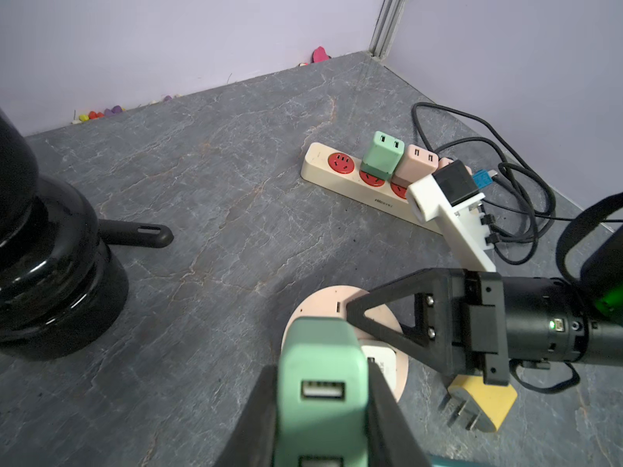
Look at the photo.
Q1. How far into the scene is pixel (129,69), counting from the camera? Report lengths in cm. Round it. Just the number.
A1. 36

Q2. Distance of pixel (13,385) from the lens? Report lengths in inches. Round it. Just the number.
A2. 8

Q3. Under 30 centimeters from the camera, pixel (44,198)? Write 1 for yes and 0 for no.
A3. 1

